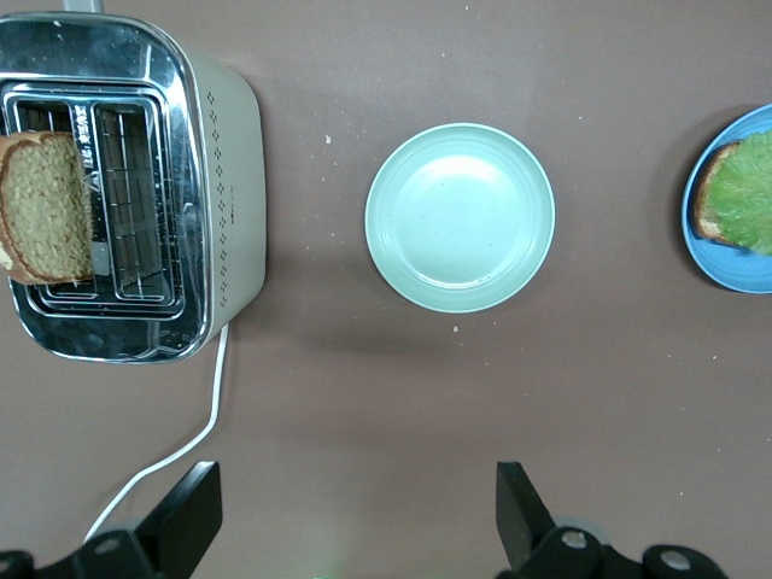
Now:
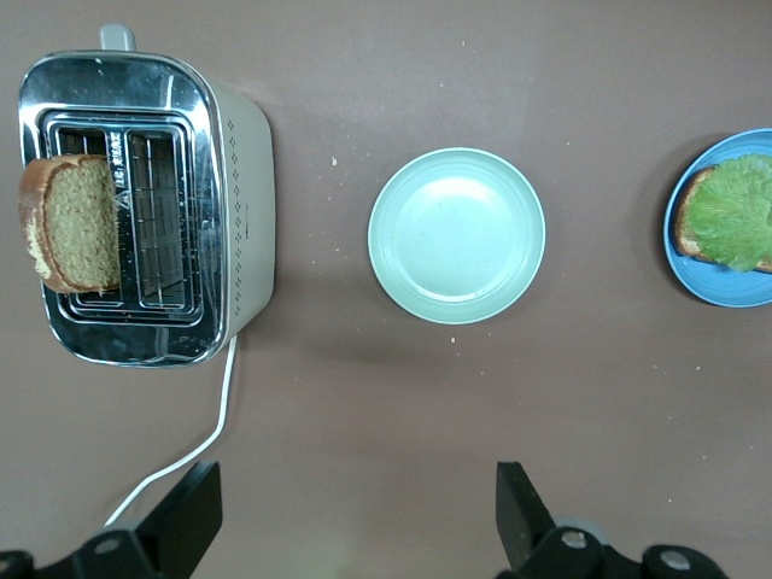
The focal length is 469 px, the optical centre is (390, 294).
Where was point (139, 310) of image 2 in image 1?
[116, 302]
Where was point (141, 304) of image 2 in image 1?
[118, 296]
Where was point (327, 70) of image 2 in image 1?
[319, 39]
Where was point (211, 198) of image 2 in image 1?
[190, 179]
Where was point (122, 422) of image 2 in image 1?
[111, 416]
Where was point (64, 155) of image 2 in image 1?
[25, 131]
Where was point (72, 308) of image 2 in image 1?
[43, 300]
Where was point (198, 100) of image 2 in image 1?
[171, 69]
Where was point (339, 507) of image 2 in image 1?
[338, 501]
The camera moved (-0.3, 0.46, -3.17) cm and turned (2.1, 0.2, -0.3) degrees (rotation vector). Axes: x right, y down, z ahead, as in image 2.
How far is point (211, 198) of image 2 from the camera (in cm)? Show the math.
Same point in image 1: (190, 179)
Lens distortion: small
Without the rotation = (190, 179) rotated by (-2.1, -0.2, 0.3) degrees = (190, 196)
Disparity in x = 190 - 211 = -21 px
Pixels from centre = 190 - 390 = -200 px
Depth = (focal length * move right - pixels from centre * move ahead) / disparity = (469 * (-0.3) - (-200) * (-3.17)) / (-21) = (-140.7 - 634) / (-21) = -774.7 / (-21) = 36.9 cm
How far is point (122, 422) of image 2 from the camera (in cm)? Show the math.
Same point in image 1: (111, 416)
Lens distortion: small
Without the rotation = (111, 416) rotated by (-2.1, -0.2, 0.3) degrees = (105, 433)
Disparity in x = 105 - 122 = -17 px
Pixels from centre = 105 - 390 = -285 px
Depth = (focal length * move right - pixels from centre * move ahead) / disparity = (469 * (-0.3) - (-285) * (-3.17)) / (-17) = (-140.7 - 903.45) / (-17) = -1044.15 / (-17) = 61.4 cm
